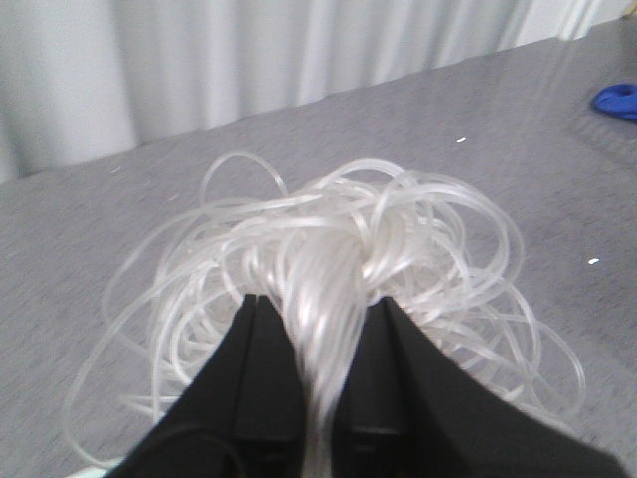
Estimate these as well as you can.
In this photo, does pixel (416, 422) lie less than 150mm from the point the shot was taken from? Yes.
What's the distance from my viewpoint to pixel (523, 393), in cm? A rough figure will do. 39cm.
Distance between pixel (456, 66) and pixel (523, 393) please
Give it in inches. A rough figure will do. 23in.
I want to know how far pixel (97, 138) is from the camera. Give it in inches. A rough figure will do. 21in.
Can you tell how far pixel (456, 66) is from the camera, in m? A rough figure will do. 0.81m.
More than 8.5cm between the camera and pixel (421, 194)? Yes.
